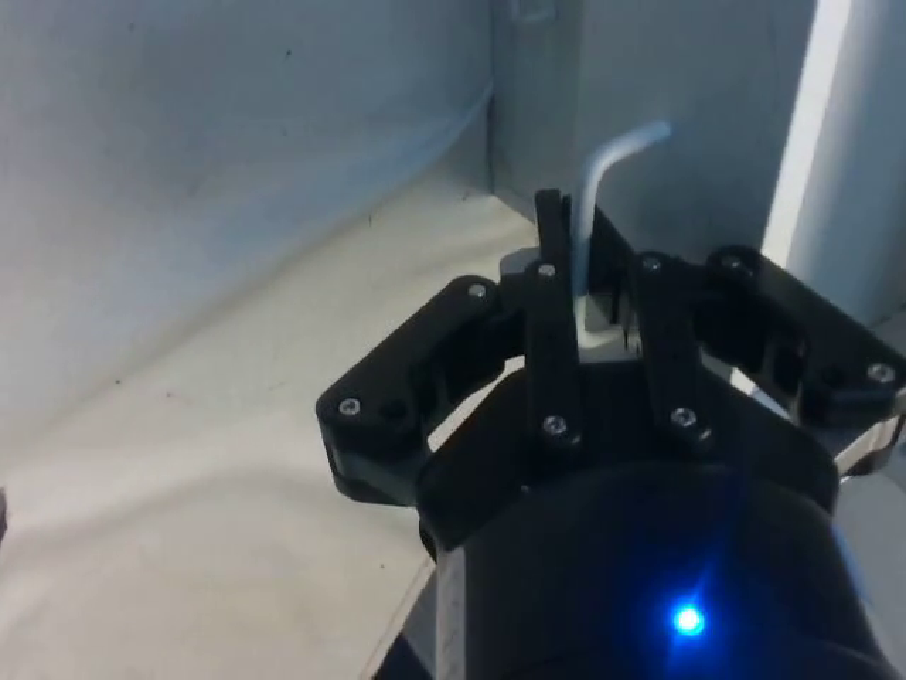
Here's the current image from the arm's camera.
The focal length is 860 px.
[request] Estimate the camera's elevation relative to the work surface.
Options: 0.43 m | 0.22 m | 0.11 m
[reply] 0.43 m
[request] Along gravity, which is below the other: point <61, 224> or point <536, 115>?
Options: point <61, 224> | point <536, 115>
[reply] point <61, 224>
